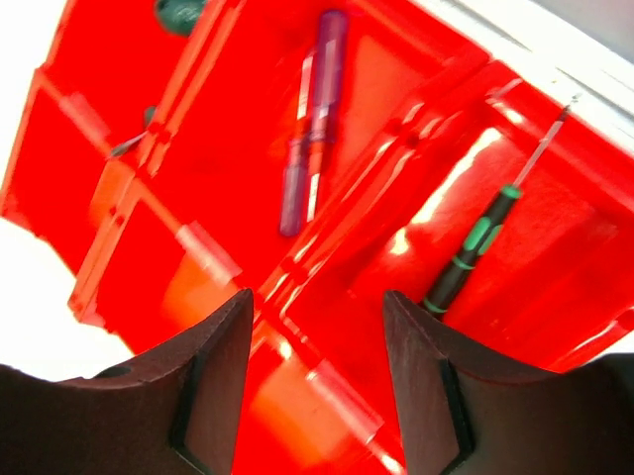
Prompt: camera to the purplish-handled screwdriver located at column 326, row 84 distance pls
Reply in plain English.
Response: The purplish-handled screwdriver located at column 326, row 84 is at a depth of 250mm.

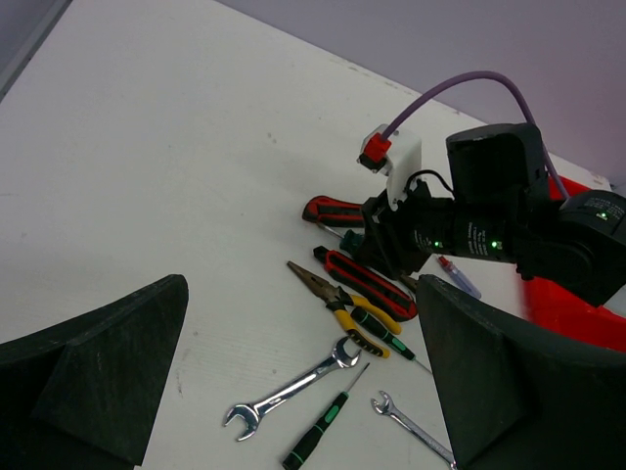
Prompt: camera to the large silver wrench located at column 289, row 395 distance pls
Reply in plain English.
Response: The large silver wrench located at column 289, row 395 is at a depth of 400mm.

